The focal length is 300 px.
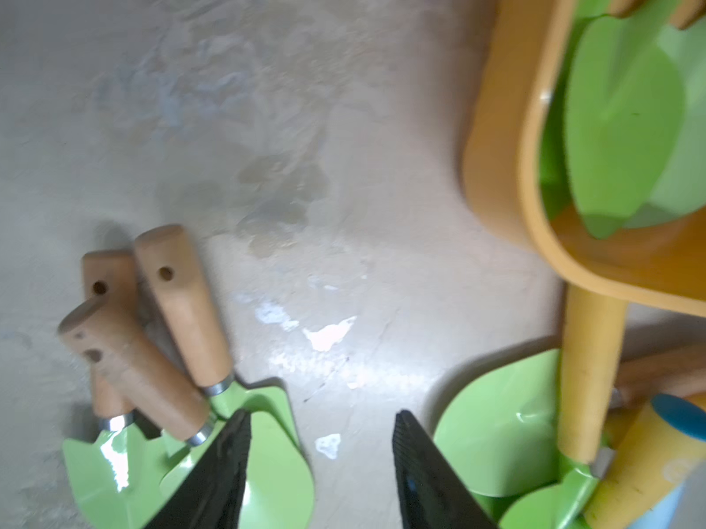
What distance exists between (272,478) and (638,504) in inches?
8.15

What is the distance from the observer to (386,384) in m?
0.186

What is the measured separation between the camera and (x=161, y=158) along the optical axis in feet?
0.479

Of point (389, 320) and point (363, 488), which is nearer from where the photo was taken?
point (389, 320)

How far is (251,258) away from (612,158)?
7.59 inches

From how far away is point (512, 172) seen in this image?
0.106m

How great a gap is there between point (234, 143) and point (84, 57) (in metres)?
0.079

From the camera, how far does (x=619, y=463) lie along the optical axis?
18.0 cm

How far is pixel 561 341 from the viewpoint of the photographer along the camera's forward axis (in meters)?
0.195

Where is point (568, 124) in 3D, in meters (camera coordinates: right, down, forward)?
(0.099, -0.061, 0.144)

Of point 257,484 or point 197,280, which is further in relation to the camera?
point 257,484

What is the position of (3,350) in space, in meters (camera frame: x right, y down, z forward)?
(-0.198, 0.046, 0.153)

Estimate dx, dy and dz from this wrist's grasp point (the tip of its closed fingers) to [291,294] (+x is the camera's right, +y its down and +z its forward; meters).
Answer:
(-0.029, -0.033, 0.073)

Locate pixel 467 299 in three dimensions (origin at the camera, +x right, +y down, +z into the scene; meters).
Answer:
(0.067, 0.019, 0.182)

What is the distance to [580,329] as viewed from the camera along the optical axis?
0.170m

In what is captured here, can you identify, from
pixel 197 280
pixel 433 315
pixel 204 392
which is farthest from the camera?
pixel 433 315

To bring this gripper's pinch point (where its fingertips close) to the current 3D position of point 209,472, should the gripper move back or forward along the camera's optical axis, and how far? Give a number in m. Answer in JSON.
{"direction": "back", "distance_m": 0.029}

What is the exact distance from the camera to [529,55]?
103 millimetres

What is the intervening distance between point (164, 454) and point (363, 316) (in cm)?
13.4

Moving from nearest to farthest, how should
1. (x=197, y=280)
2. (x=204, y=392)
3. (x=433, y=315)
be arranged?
(x=197, y=280) → (x=204, y=392) → (x=433, y=315)

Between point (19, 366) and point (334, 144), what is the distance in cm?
21.4

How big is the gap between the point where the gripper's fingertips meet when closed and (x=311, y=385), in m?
0.089

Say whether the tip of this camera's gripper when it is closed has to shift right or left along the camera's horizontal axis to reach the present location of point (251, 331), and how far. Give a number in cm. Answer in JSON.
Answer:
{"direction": "left", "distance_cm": 5.3}

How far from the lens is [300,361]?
6.98 inches

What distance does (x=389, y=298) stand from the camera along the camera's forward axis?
0.578 feet

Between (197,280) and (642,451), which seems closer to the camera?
(197,280)

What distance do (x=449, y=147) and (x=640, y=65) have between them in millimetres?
94
